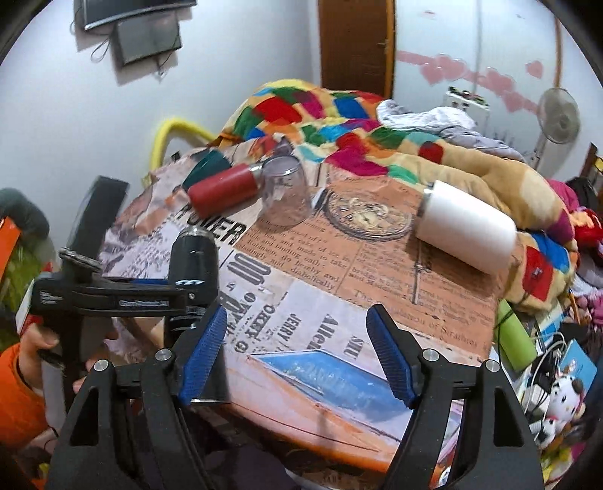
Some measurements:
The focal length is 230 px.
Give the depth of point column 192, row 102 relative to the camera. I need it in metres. 1.179
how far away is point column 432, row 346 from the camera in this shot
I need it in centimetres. 20.1
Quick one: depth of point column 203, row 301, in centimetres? 19.4
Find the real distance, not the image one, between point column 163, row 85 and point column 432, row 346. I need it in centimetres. 157.3
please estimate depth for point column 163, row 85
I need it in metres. 0.941
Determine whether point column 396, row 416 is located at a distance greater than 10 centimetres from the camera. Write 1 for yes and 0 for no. 1
